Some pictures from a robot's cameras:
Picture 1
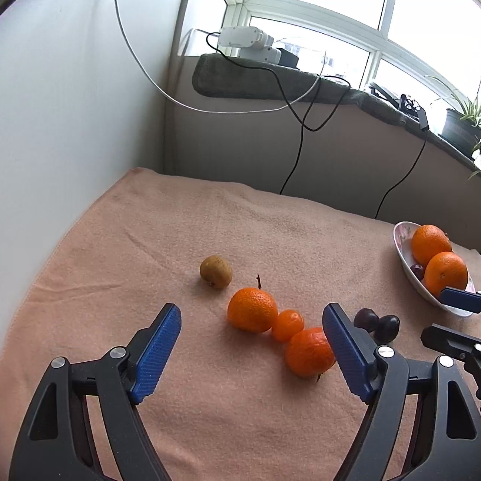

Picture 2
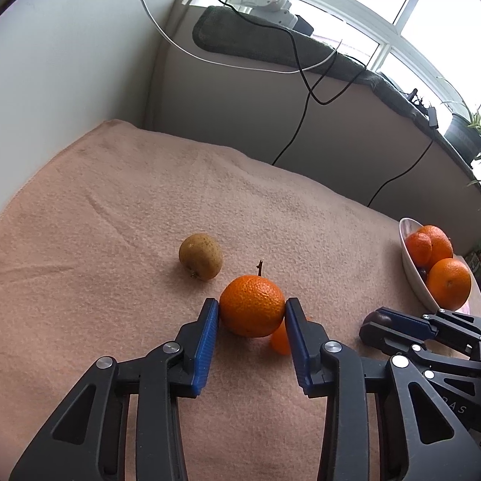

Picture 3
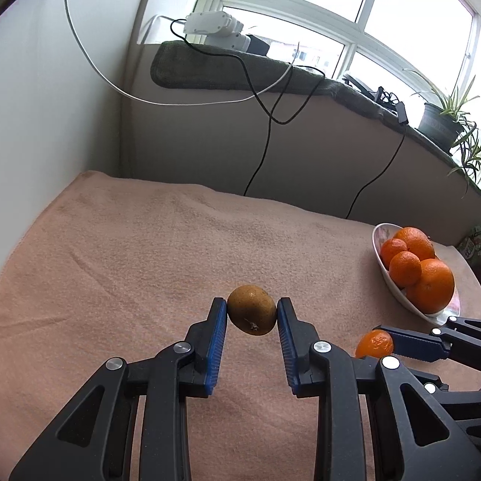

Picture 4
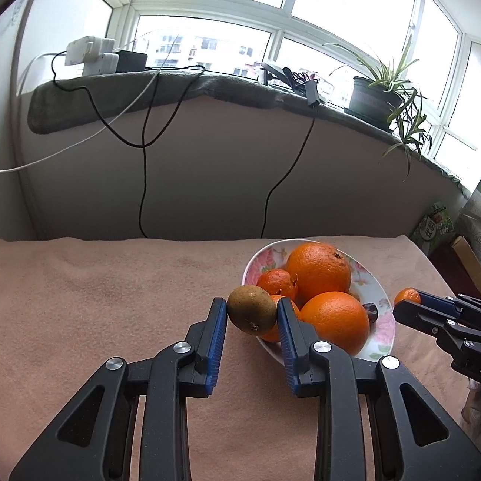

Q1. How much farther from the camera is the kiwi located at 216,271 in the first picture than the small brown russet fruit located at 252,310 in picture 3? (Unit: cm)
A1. 7.1

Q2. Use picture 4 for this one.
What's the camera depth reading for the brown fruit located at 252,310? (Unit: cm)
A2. 11.3

